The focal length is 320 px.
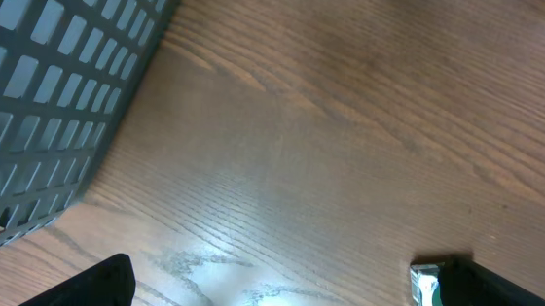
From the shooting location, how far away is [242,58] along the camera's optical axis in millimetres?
353

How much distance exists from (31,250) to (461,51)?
53.2 centimetres

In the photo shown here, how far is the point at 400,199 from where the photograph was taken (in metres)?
0.340

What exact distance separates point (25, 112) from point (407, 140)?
0.333 meters

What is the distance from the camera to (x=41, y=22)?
0.185m

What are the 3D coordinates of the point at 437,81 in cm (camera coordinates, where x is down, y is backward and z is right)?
(-7.9, -33.9, 18.0)

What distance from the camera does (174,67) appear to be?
0.357 meters

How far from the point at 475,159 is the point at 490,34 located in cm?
13.7

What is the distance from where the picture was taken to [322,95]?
0.347 meters

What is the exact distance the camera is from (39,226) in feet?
0.974

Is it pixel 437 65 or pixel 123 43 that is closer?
pixel 123 43

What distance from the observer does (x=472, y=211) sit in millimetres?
335

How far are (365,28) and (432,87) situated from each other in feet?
0.321

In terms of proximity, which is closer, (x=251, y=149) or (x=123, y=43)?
(x=123, y=43)

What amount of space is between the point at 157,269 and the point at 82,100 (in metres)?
0.201

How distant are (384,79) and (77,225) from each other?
38.2 centimetres

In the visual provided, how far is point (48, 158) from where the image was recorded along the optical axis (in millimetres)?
252

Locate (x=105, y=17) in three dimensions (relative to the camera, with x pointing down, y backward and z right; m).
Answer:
(-0.099, -0.236, -0.122)

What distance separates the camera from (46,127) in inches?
9.16

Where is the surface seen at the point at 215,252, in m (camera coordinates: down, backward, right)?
(0.111, -0.353, -0.063)
